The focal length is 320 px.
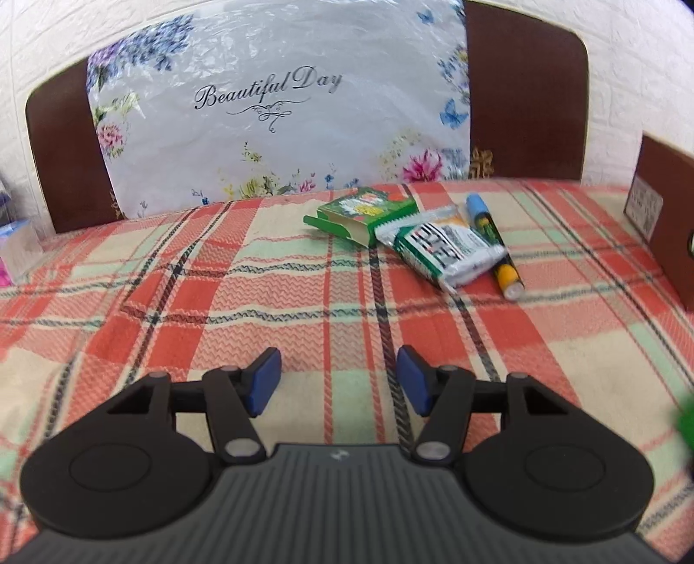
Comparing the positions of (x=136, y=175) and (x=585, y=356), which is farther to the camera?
(x=136, y=175)

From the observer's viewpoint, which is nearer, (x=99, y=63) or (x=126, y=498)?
(x=126, y=498)

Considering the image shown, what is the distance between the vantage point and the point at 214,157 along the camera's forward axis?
1.138 feet

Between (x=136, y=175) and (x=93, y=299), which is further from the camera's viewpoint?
(x=136, y=175)

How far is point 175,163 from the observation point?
346 millimetres

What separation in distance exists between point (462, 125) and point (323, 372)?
33.5 centimetres

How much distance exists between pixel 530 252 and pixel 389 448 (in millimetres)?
227

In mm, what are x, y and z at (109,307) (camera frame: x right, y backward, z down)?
(-176, -204, 21)

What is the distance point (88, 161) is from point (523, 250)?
51.9 cm

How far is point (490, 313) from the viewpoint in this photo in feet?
0.579

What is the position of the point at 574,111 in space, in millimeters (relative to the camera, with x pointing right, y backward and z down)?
(331, -316, -236)

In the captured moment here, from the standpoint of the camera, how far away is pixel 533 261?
0.216 m

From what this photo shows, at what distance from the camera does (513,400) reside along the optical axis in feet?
0.244

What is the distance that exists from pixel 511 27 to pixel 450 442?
443 millimetres

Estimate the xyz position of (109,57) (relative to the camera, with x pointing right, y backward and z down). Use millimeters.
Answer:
(-286, -254, -277)

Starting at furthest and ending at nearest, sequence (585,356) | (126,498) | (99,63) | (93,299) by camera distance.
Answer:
(99,63) > (93,299) > (585,356) > (126,498)

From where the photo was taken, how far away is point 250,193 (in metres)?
0.379

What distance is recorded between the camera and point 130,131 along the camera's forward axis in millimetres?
312

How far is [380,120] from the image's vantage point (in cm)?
33.5

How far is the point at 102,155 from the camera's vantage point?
0.324m

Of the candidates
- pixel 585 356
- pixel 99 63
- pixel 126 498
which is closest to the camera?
pixel 126 498

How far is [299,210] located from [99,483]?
28.2 cm

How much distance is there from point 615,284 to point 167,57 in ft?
1.635
